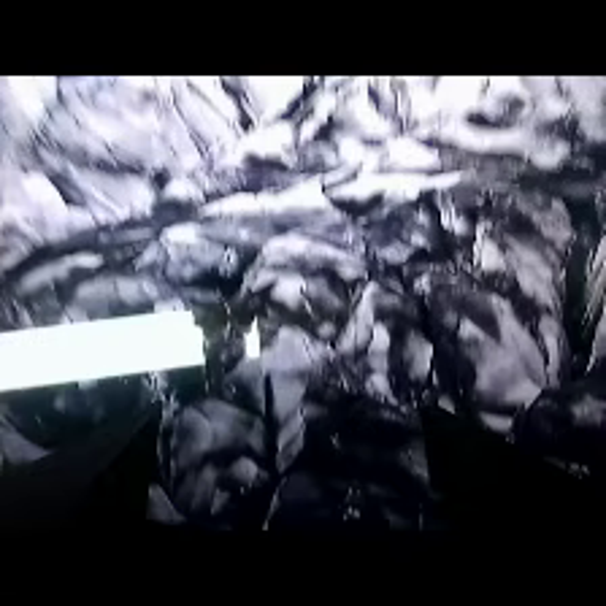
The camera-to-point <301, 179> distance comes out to 41 centimeters.
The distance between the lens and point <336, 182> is 41 centimeters.
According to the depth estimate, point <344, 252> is 42 centimeters from the camera.
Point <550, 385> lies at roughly 43 centimeters from the camera.
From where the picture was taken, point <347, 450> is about 43 centimeters away.
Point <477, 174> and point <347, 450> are 20 centimeters apart.
